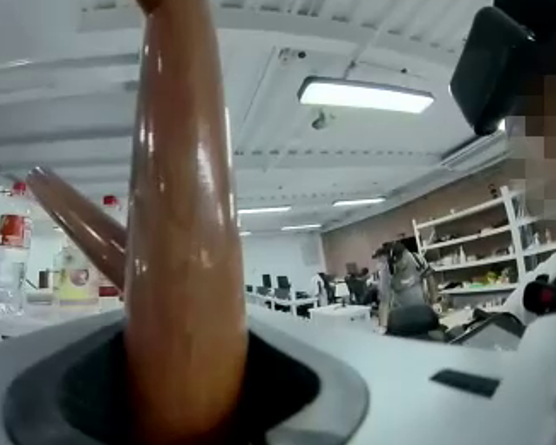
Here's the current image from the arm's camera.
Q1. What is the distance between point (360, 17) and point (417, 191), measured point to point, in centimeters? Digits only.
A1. 527.9

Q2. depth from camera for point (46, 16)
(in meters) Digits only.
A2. 0.725

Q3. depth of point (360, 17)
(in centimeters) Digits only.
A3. 148.0

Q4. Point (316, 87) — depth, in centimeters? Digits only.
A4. 160.0

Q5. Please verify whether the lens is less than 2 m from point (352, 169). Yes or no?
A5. no

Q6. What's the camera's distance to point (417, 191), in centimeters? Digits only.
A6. 604.2

